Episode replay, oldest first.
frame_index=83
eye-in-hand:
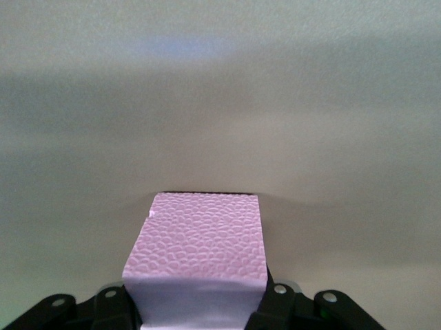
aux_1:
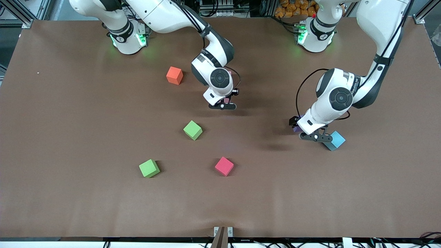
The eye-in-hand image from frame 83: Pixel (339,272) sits 19 cm from the camera.
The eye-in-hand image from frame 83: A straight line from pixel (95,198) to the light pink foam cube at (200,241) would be 8 cm long.
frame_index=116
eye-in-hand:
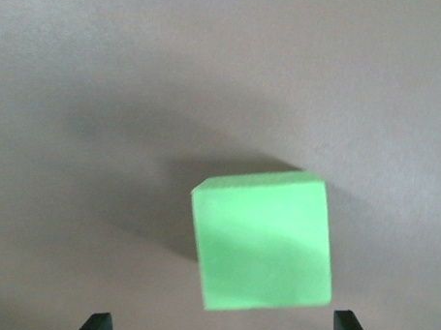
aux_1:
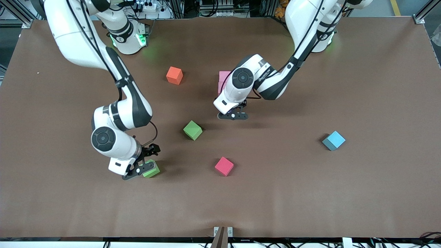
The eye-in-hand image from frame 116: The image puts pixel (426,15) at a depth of 22 cm.
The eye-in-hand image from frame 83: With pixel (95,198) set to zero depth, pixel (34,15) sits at -4 cm.
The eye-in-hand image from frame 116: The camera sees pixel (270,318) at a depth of 24 cm.
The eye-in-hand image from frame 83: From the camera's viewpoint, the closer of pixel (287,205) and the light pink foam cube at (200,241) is the light pink foam cube at (200,241).
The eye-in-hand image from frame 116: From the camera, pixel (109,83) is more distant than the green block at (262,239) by 7 cm.
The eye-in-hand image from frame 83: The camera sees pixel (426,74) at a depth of 13 cm.
